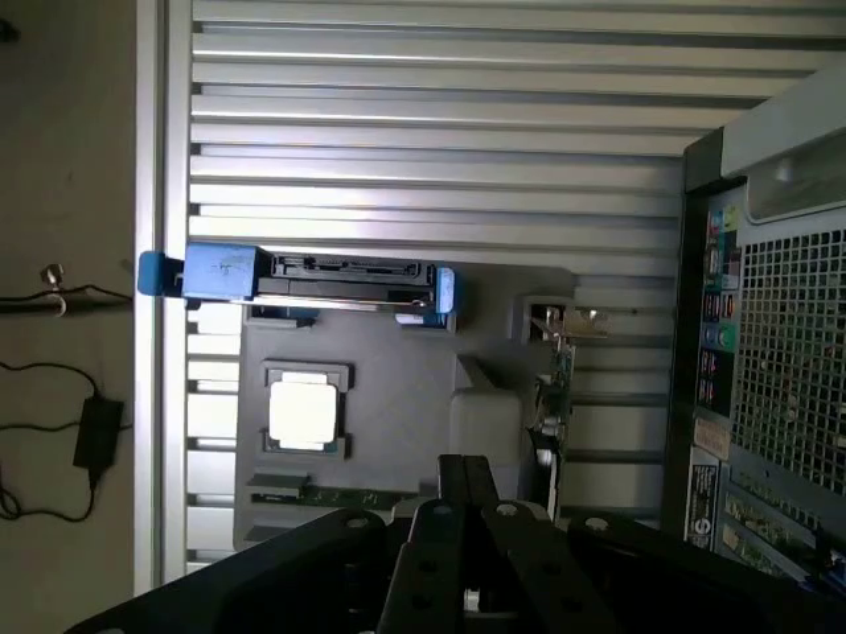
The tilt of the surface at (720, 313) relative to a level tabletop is 87 deg.
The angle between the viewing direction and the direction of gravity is 2 deg.
